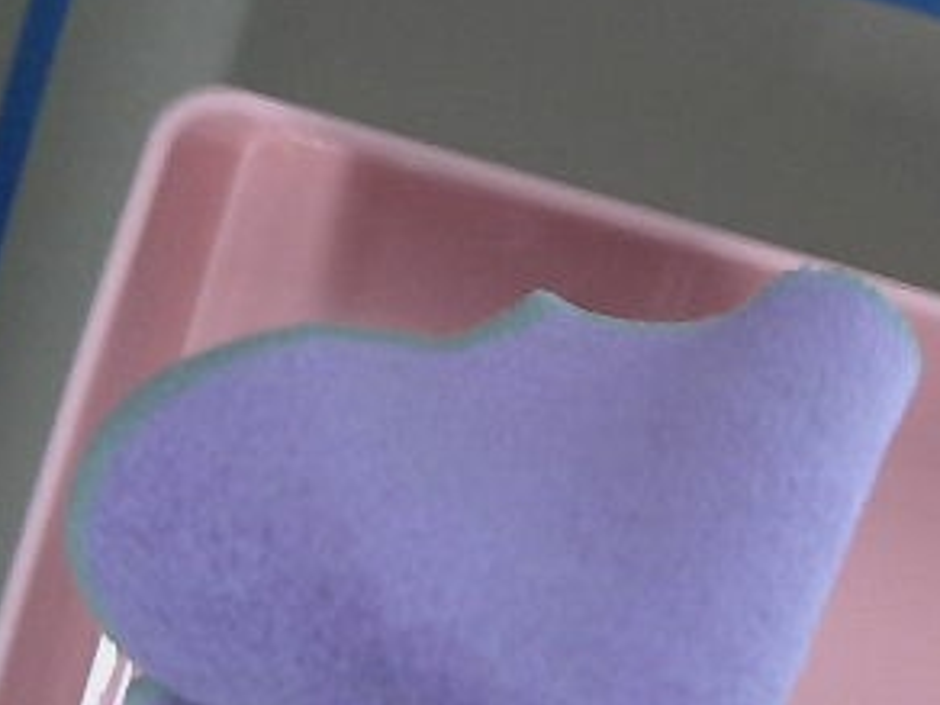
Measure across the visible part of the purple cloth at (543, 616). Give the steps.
Actual span ≈ 8.6 cm
Opposite edges: (98, 616), (822, 616)
Span in pixels = 822 − 98 = 724 px
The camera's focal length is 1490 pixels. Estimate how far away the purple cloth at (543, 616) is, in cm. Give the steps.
Depth = focal length × actual span / span in pixels = 1490 × 8.6 / 724 = 17.7 cm
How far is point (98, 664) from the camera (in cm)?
39.6
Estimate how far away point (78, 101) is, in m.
0.393
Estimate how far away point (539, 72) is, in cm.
40.2
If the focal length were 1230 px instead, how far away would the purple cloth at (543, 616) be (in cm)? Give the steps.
Depth = focal length × actual span / span in pixels = 1230 × 8.6 / 724 = 14.6 cm
